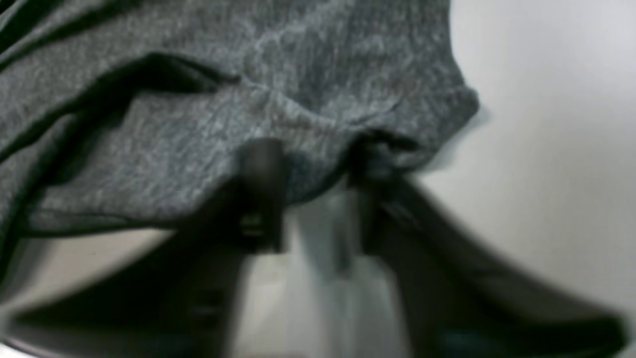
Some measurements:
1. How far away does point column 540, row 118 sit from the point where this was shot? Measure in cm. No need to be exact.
Approximately 10 centimeters.
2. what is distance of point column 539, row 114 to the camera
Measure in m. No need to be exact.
Approximately 0.10 meters.
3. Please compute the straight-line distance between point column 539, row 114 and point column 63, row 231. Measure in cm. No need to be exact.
Approximately 21 centimeters.
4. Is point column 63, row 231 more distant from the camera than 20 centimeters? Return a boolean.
False
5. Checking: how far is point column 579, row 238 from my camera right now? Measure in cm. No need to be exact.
Approximately 10 centimeters.
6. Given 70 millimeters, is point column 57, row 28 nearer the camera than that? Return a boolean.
False
